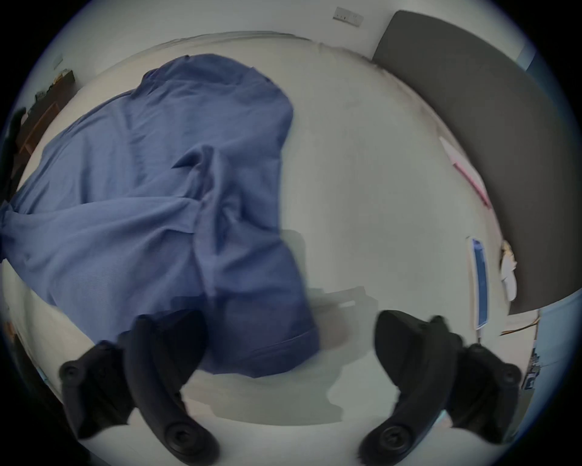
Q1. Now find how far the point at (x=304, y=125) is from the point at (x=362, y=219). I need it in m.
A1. Best guess: 0.123m.

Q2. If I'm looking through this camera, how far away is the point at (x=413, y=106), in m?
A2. Depth: 0.341m.

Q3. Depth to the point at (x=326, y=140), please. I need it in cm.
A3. Depth: 16.9cm.

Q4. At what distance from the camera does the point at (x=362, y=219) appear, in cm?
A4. Estimated at 14.9cm.

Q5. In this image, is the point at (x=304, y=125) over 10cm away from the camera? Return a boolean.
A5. True

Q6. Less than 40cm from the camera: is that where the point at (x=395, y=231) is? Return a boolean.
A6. True

